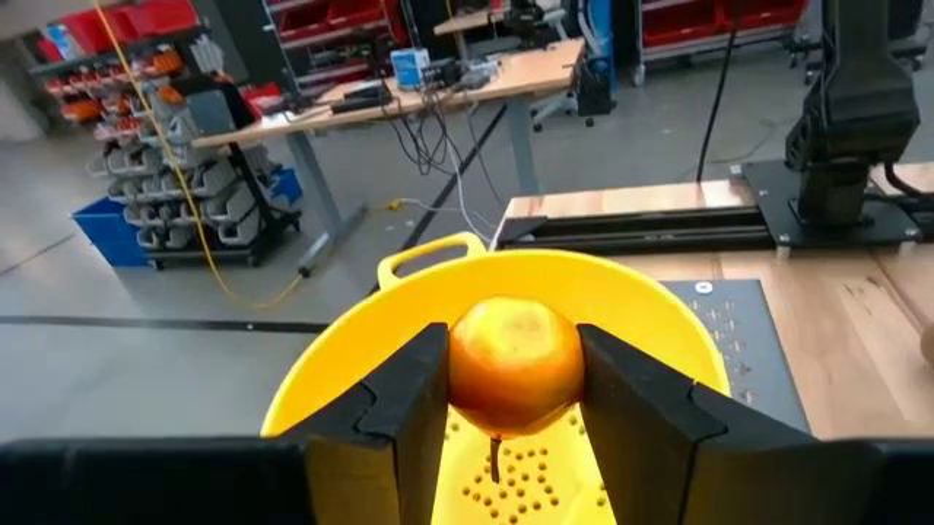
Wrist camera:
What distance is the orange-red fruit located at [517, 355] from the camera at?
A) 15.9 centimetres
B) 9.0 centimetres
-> B)
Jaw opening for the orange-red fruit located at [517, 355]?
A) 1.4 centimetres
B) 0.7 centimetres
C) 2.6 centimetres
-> C)
